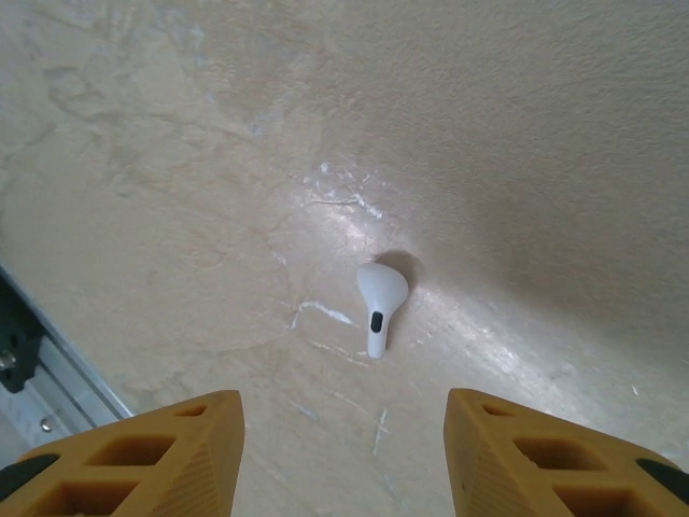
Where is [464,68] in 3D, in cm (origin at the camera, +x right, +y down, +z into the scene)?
(3.1, -4.8, 10.8)

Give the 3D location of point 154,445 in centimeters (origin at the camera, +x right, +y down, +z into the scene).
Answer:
(-3.2, 3.3, 7.3)

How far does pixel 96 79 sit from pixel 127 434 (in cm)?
16.0

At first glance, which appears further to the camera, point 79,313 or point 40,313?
point 40,313

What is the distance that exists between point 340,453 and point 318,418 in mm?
16

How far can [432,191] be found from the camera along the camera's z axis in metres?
0.120

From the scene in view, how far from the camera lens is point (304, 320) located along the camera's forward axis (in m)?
0.155

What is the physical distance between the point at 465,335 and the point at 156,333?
5.75 inches

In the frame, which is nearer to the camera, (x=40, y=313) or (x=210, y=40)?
(x=210, y=40)

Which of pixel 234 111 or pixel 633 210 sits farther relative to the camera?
pixel 234 111

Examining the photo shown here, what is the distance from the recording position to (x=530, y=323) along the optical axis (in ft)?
0.383

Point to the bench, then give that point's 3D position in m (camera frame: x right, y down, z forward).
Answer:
(517, 129), at (0.044, -0.031, 0.105)

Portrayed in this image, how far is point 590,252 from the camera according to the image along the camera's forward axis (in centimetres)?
10.5

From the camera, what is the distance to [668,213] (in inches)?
3.76

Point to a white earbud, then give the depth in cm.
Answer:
(379, 303), 12.2 cm

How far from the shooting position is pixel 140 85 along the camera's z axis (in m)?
0.163

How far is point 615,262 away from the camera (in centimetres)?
10.3

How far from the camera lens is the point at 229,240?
16.2 cm

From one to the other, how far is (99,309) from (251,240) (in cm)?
11.7
